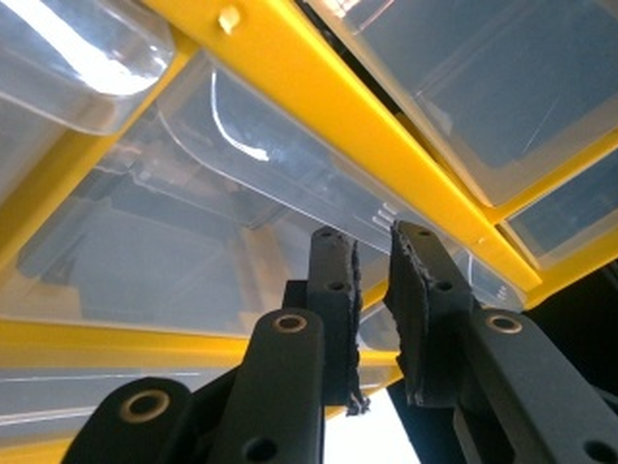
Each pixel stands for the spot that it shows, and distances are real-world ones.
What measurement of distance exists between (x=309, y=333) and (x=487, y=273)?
0.446 ft

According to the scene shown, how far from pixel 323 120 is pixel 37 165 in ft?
0.161

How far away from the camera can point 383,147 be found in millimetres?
90

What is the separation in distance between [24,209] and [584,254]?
0.868 ft

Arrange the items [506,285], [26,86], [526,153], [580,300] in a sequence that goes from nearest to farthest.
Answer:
[26,86]
[526,153]
[506,285]
[580,300]

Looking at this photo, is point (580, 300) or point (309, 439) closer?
point (309, 439)

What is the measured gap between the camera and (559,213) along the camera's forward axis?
188mm

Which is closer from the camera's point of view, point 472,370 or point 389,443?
point 472,370

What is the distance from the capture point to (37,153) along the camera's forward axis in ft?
0.232

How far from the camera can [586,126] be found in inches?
4.98

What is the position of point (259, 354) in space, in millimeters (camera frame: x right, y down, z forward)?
(-8, 19, 66)

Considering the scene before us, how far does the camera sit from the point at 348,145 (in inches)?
3.40

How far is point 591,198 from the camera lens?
0.188 metres

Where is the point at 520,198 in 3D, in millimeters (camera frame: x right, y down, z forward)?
(75, -12, 143)

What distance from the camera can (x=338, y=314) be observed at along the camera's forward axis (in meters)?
0.083

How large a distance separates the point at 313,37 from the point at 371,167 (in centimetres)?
3.7

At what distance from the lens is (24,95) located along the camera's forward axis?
0.155 feet
